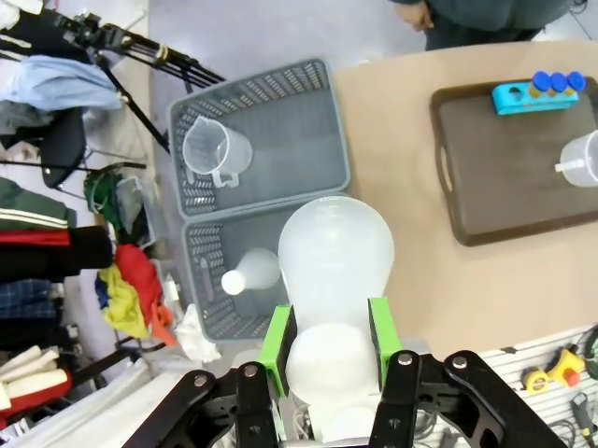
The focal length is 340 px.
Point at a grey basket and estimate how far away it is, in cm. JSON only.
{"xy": [283, 107], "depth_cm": 63.8}
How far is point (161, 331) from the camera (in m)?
1.574
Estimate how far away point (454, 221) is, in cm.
55.6
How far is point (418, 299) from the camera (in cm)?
60.4
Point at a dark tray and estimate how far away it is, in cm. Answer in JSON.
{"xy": [505, 191], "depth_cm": 54.1}
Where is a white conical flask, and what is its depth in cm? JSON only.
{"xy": [258, 270], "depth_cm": 59.8}
